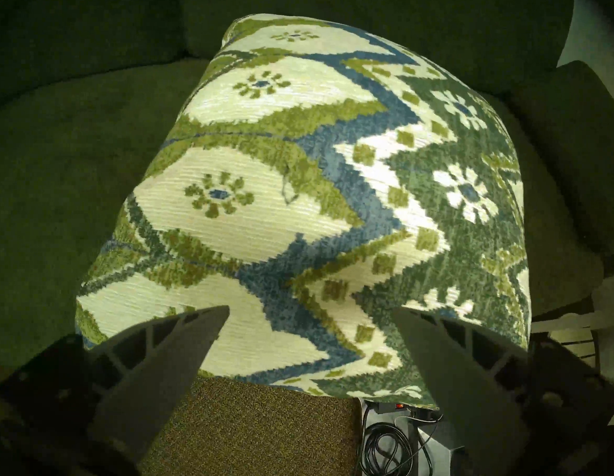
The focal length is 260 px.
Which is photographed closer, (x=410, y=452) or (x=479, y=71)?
(x=479, y=71)

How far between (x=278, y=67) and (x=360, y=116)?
0.067 m

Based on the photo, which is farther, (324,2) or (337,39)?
(324,2)

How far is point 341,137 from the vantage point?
154 millimetres

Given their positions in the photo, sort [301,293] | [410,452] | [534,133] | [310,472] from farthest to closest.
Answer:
1. [310,472]
2. [410,452]
3. [534,133]
4. [301,293]

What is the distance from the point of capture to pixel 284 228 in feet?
0.473

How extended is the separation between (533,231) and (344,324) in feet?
1.681

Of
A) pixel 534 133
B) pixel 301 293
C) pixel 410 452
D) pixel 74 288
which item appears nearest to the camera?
pixel 301 293

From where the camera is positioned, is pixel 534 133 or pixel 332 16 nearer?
pixel 332 16

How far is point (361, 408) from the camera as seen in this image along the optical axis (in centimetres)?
68.1

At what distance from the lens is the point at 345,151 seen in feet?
0.498

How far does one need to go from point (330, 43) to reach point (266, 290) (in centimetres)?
19.0

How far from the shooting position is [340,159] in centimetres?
15.1

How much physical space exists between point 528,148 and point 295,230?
0.701m

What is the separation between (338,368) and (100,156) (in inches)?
17.18

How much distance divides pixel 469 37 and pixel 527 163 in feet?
1.029

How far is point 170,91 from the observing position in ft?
1.340

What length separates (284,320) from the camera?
146mm

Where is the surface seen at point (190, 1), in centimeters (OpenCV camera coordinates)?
(-21.9, -44.4, 38.7)

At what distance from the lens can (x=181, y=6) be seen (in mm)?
390

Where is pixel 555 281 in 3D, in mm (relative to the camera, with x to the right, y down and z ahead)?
(497, 87, 420)

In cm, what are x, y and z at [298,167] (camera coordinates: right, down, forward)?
(-0.5, -4.1, 14.8)

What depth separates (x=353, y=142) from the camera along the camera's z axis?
0.505 ft
